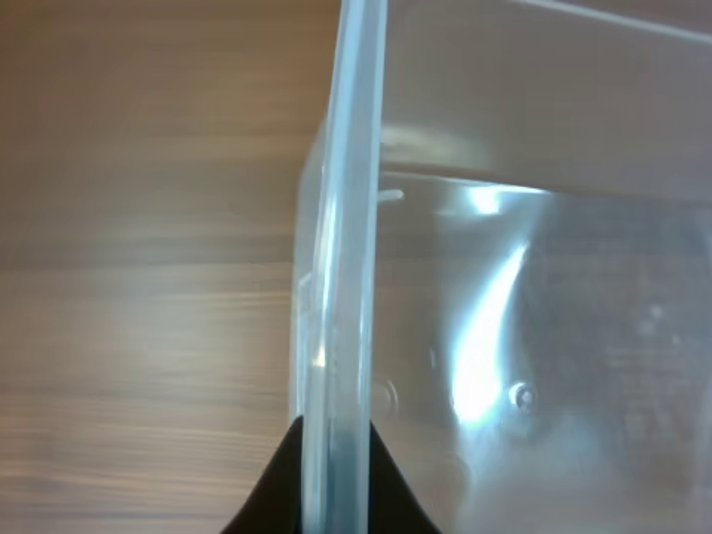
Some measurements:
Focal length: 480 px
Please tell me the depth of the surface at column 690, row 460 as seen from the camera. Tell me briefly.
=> Roughly 245mm from the viewpoint.
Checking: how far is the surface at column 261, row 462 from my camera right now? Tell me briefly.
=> Estimated at 235mm.
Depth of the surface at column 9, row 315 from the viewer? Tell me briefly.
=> 241mm.
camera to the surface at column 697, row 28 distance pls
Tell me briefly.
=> Somewhere near 277mm.
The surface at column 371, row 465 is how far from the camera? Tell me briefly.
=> Depth: 71mm.
